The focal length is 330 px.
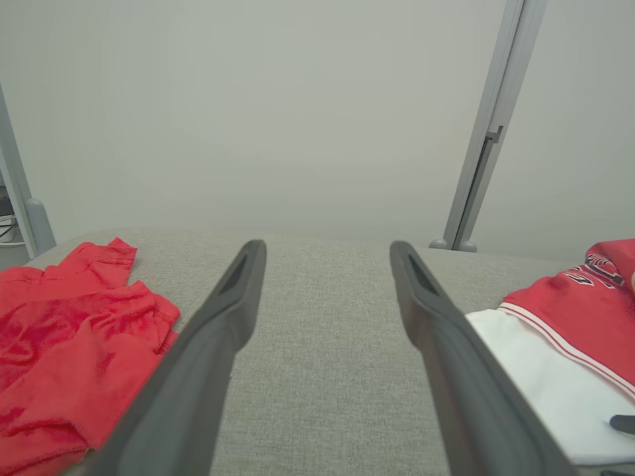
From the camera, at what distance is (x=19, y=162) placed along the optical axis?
0.748 meters

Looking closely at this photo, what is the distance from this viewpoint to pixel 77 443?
0.568 ft

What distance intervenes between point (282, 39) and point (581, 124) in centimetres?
60.0

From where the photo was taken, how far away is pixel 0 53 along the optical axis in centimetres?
63.3

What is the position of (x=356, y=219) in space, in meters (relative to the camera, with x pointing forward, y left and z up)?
(0.733, -0.089, 0.042)

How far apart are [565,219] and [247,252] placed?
0.823 metres

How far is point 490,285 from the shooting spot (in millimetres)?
356

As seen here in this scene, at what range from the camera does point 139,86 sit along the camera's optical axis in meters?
0.645

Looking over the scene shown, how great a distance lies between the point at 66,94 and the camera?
2.174 feet

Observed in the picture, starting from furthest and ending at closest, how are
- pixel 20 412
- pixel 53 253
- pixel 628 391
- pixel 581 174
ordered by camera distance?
pixel 581 174 > pixel 53 253 > pixel 628 391 > pixel 20 412

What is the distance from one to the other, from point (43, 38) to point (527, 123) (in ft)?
3.114

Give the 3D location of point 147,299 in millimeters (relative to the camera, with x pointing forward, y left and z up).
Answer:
(282, 142, -52)

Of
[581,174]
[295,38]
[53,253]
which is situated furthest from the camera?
[581,174]

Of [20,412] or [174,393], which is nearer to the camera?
[174,393]

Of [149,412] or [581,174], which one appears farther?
[581,174]

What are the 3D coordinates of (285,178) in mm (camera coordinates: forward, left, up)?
(706, 68, 127)

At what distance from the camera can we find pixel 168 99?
652mm

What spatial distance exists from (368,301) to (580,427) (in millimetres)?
184

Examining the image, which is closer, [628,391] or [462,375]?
[462,375]

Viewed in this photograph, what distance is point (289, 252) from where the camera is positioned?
1.339ft

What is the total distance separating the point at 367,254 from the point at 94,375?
29.7 cm

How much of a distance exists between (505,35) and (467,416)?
27.60 inches

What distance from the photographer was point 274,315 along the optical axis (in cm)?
29.8
